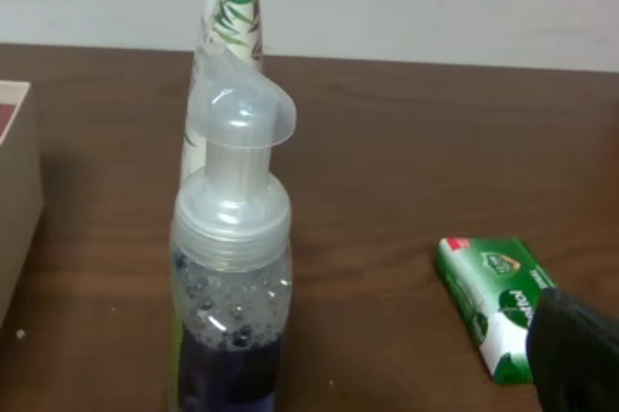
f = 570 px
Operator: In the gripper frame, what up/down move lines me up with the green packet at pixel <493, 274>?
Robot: In gripper coordinates, the vertical correction needed to align with the green packet at pixel <493, 274> is 13.8 centimeters down.
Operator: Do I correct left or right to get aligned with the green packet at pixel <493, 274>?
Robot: Right, no doubt.
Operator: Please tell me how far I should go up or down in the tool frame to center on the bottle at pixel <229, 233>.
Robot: In the gripper's own frame, the vertical correction needed to align with the bottle at pixel <229, 233> is 3.7 centimeters down.
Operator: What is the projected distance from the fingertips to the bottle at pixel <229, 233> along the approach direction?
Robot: About 8.1 centimeters.
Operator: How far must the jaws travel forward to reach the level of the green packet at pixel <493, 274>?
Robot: The green packet at pixel <493, 274> is 18.3 centimeters ahead.
